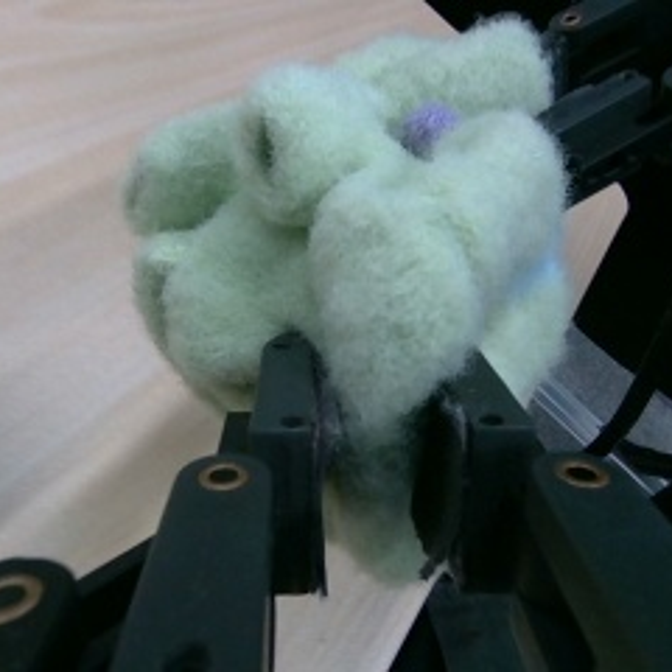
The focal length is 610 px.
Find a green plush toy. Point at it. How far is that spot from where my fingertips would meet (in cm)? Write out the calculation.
Where the fingertips would meet: at (371, 370), depth ~ 11.2 cm
Green plush toy: at (343, 203), depth ~ 8.3 cm
Forward = object depth - fingertip depth = 8.3 - 11.2 = -2.9 cm
Right of the fingertips ~ -0.7 cm
Down from the fingertips ~ -2.5 cm
Distance = sqrt(forward**2 + right**2 + down**2) = sqrt((-2.9)**2 + (-0.7)**2 + (-2.5)**2) = 3.9 cm
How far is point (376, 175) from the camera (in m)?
0.088
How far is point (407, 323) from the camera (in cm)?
7.9
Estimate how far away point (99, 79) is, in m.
0.244
